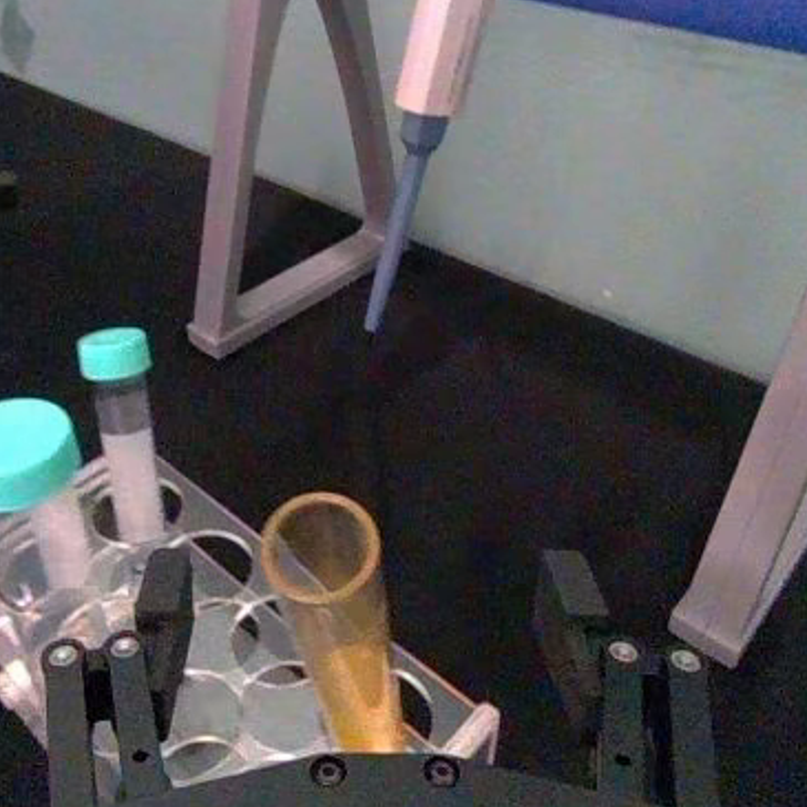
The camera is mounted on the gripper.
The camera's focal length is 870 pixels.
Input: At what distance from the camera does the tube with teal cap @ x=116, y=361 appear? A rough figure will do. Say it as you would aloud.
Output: eleven inches
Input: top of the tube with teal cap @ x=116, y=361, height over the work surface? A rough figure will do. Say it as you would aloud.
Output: five inches
